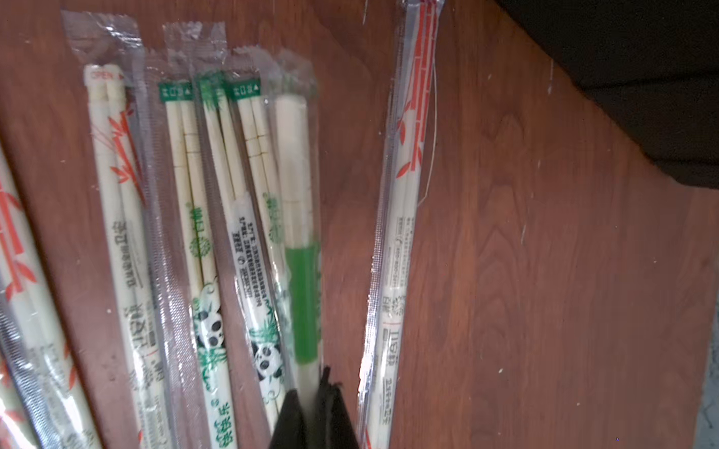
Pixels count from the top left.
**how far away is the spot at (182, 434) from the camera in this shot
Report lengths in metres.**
Approx. 0.134m

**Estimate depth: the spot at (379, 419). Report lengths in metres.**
Approx. 0.175m

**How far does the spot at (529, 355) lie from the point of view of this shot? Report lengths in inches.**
Approx. 8.5in

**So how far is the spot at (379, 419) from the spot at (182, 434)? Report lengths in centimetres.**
Approx. 9.2cm

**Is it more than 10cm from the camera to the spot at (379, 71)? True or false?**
True

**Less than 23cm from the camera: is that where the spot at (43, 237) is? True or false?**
True

